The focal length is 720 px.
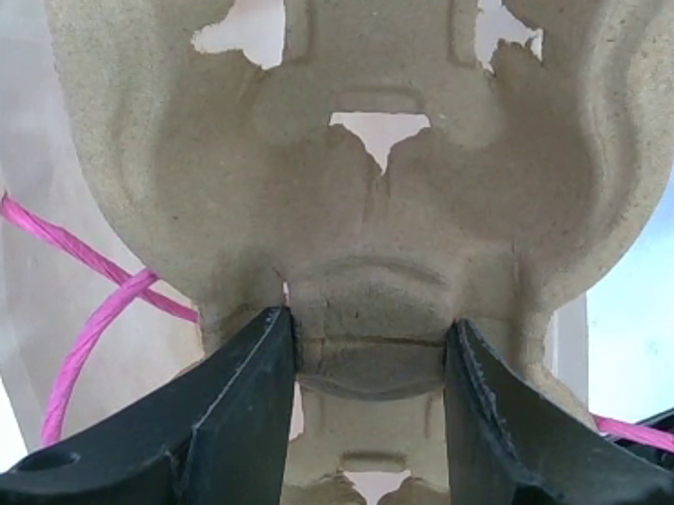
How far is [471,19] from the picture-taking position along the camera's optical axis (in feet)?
0.448

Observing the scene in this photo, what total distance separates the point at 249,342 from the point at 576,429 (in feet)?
0.191

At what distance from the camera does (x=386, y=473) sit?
0.585ft

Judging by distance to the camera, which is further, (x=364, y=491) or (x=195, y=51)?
(x=364, y=491)

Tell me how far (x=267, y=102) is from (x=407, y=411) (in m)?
0.077

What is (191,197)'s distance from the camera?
0.141m

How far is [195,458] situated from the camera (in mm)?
78

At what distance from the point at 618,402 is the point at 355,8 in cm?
46.8

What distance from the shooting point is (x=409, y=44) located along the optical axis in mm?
141

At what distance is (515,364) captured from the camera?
0.146 meters

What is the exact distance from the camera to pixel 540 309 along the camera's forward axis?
13.8cm

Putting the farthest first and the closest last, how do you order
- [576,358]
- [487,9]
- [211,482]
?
[576,358], [487,9], [211,482]

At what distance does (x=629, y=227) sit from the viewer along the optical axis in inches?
5.01

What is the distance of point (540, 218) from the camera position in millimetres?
137

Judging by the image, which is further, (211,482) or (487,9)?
(487,9)

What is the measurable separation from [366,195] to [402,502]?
8.2 centimetres

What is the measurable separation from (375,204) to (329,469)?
0.070m

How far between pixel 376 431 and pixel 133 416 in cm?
9.0

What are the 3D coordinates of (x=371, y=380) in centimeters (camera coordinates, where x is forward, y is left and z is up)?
(15.1, -0.7, -2.7)

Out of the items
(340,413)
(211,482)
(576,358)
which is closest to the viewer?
(211,482)

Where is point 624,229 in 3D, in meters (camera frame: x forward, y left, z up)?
(0.127, -0.053, 0.004)

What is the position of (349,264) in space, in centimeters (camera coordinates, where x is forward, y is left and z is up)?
(14.1, -0.3, -0.2)

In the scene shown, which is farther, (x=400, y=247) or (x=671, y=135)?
(x=400, y=247)
